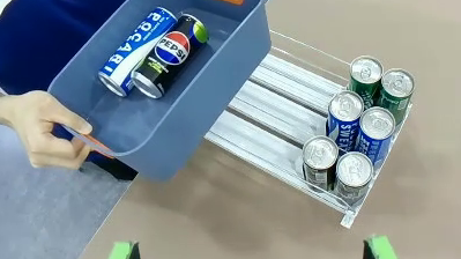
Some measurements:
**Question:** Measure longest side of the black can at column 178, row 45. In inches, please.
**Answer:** approximately 5.2 inches

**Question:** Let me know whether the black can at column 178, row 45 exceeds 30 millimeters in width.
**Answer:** yes

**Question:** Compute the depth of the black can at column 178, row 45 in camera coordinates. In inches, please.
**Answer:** approximately 22.5 inches

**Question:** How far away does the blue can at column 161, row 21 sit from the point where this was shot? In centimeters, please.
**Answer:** approximately 59.1 centimeters

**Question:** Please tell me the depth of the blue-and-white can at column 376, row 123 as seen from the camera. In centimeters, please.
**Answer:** approximately 57.6 centimeters

